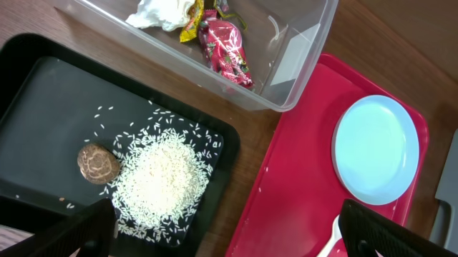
Is the gripper to the left of the red snack wrapper @ 220,36 in the image? Write 1 for yes and 0 for no.
0
Looking at the wrist camera feed, what's the up/down separation between the red snack wrapper @ 220,36 and the gripper's pointing line? Report lengths in meters.
up: 0.049
The red snack wrapper @ 220,36: how far in front of the fingers, along the direction the hand points? Report lengths in meters. Leave out the unit.
0.250
The white tissue @ 162,13 — how far ahead of the fingertips along the approach axis? Report lengths in meters. Leave out the unit.
0.250
What about the pale blue bowl @ 376,138, within 0.2 metres of the jaw tips? Write 1 for yes and 0 for no.
0
